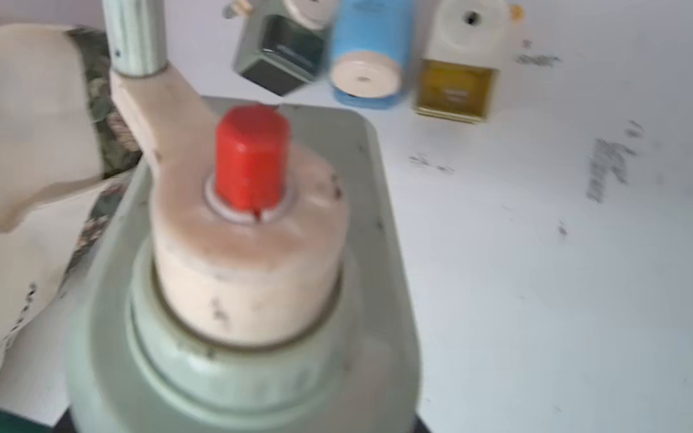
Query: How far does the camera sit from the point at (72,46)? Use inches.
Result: Around 10.1 inches.
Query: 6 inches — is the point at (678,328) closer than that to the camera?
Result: no
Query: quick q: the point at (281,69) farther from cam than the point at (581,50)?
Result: no
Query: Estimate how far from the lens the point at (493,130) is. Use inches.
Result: Roughly 14.7 inches from the viewpoint.
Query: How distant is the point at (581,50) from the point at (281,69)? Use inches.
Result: Around 9.4 inches, point to point.
